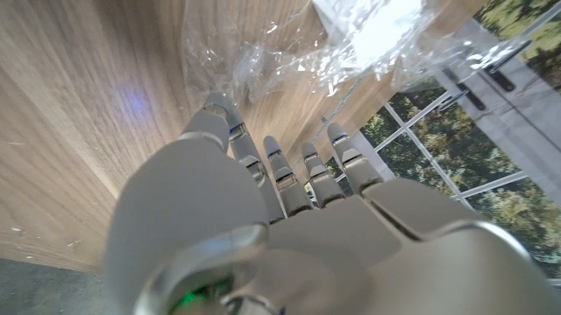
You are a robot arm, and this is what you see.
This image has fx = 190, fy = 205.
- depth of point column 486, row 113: 40 cm.
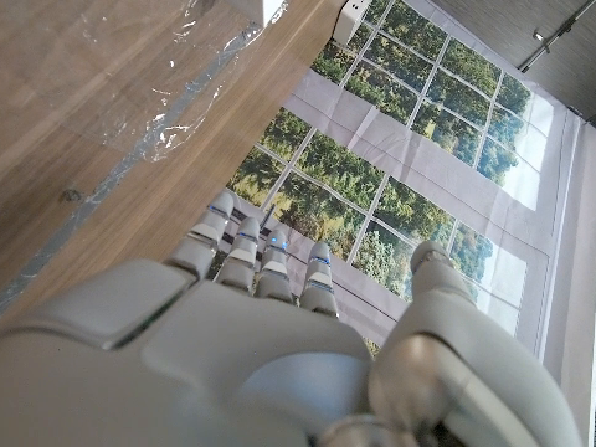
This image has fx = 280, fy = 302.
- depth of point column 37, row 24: 15 cm.
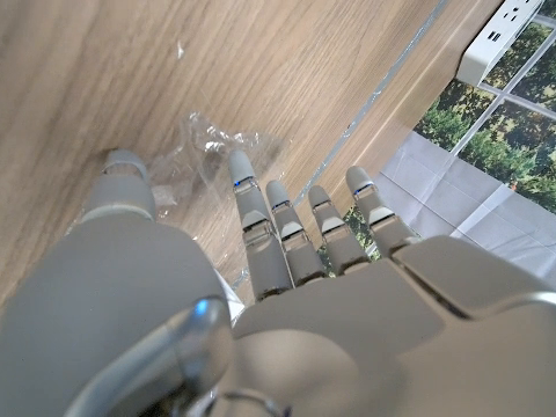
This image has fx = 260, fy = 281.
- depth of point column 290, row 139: 24 cm.
